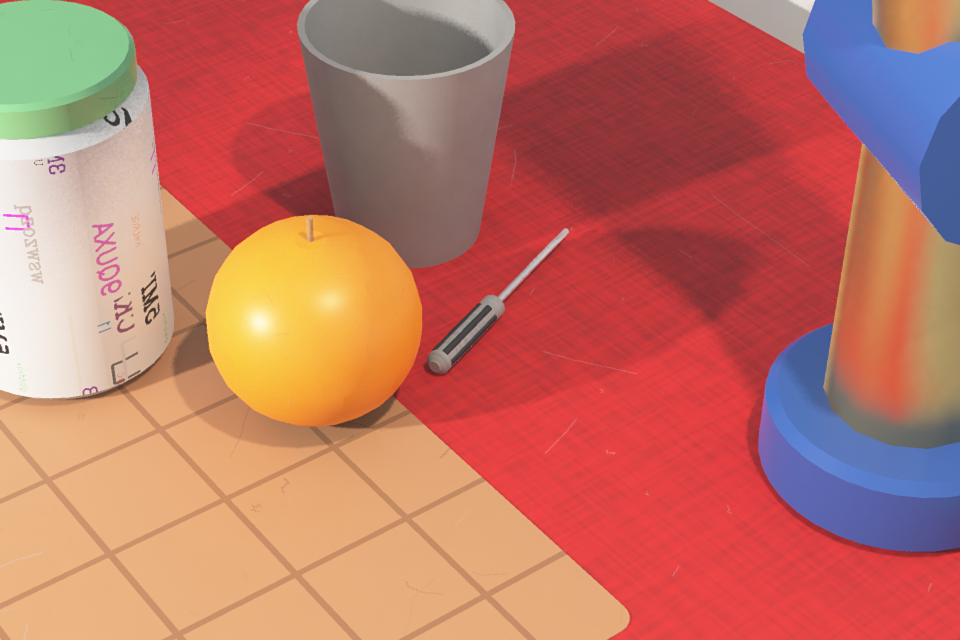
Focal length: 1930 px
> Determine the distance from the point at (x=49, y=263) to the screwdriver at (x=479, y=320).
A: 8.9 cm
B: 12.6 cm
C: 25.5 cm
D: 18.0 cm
D
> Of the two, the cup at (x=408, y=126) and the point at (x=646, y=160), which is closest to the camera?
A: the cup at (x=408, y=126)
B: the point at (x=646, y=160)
A
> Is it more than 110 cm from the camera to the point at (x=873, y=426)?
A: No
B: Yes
A
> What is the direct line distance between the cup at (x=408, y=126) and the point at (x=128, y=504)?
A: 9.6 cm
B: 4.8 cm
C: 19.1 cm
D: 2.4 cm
C
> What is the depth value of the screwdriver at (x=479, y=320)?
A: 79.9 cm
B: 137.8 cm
A
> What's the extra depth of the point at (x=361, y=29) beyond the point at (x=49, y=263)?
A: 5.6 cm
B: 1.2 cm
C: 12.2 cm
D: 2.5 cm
C
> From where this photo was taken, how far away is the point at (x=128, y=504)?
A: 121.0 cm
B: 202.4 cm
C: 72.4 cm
C
